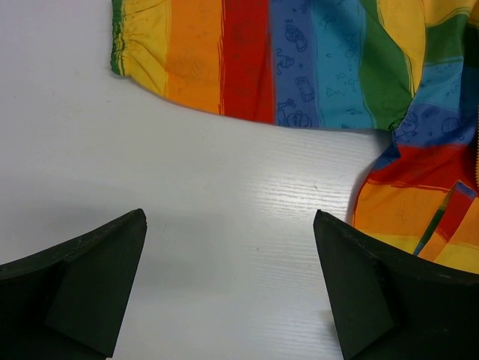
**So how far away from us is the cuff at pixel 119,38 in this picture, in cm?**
The cuff at pixel 119,38 sits about 29.7 cm away.

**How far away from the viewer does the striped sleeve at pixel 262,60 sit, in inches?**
Looks like 12.7 in.

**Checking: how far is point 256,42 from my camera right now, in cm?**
That's 32.4 cm.

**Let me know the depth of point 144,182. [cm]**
30.5 cm from the camera.

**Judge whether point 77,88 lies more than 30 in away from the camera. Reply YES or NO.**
NO

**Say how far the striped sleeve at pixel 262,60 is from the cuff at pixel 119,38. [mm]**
Around 150 mm, point to point.

